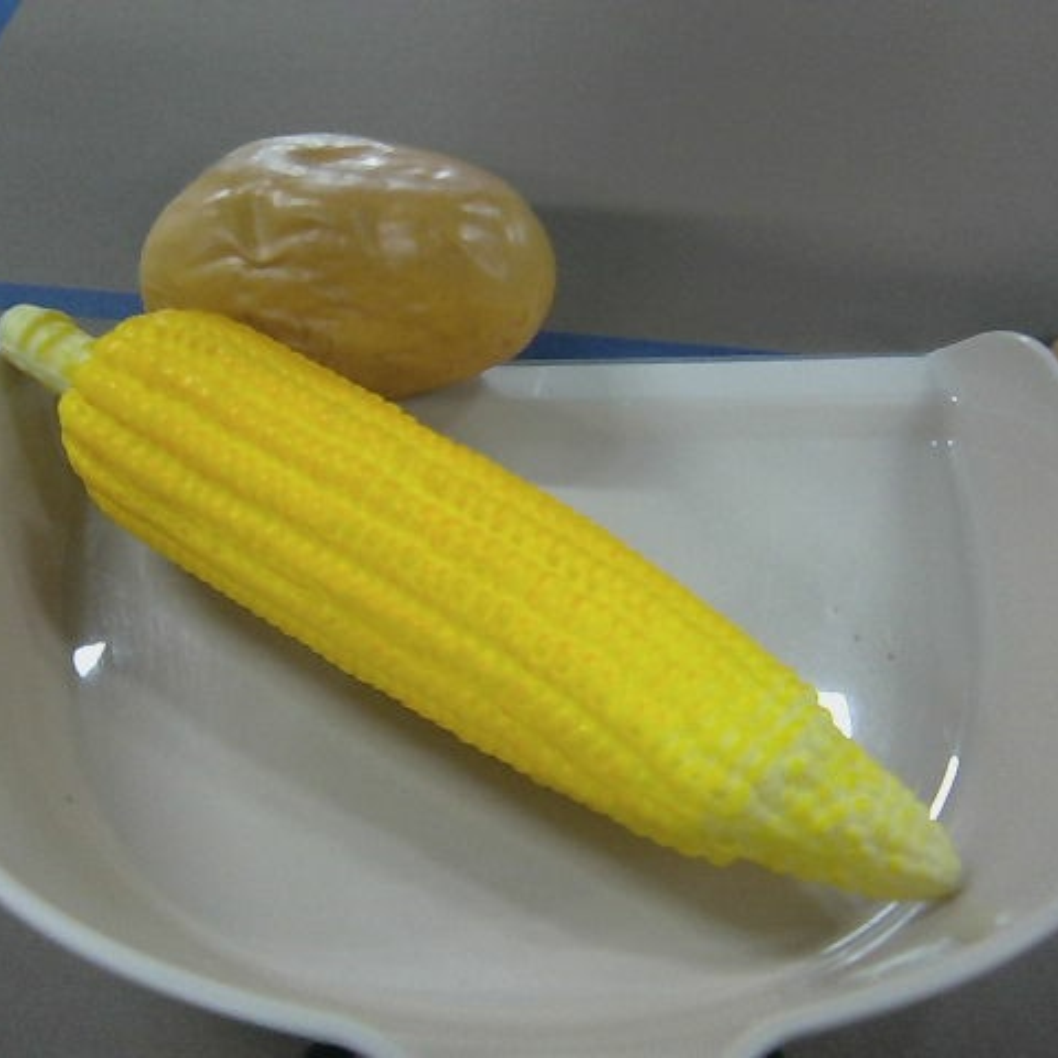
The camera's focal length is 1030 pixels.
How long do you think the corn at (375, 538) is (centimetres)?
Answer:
21.6 cm.
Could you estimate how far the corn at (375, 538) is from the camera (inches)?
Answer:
7.2 in.
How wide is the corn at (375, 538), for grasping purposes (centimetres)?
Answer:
4.6 cm.
